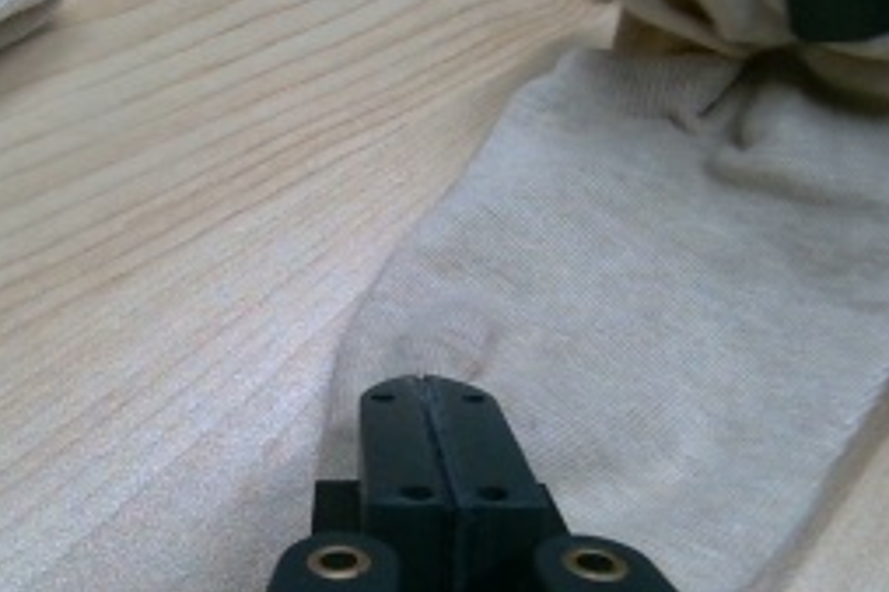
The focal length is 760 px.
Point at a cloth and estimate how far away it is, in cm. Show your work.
Position in the image: (673, 267)
Edge pixels: (473, 166), (877, 397)
Size in pixels = √((877 − 473)² + (397 − 166)²) = 465 px
True size ≈ 8.4 cm
Depth = focal length × true size / size in pixels = 760 × 8.4 / 465 = 13.7 cm
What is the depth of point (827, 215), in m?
0.146
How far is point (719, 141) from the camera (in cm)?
16.0
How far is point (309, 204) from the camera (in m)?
0.145
